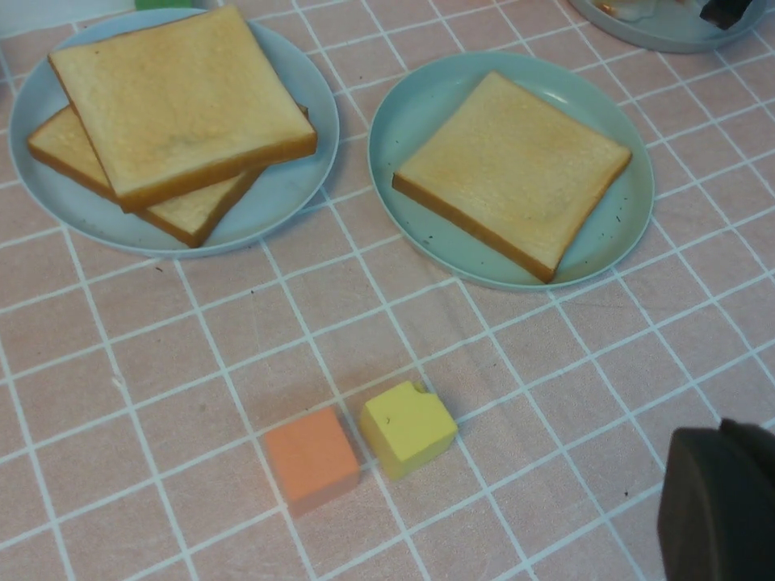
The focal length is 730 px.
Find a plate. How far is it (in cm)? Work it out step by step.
Position in the image: (427, 95)
Opposite edges: (389, 91), (631, 248)
Span in pixels = √((631 − 389)² + (248 − 91)²) = 288 px
Actual span ≈ 18.9 cm
Depth = focal length × actual span ÷ span in pixels = 730 × 18.9 ÷ 288 = 47.9 cm
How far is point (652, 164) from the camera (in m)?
0.531
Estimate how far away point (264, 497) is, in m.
0.360
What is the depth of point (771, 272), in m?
0.501
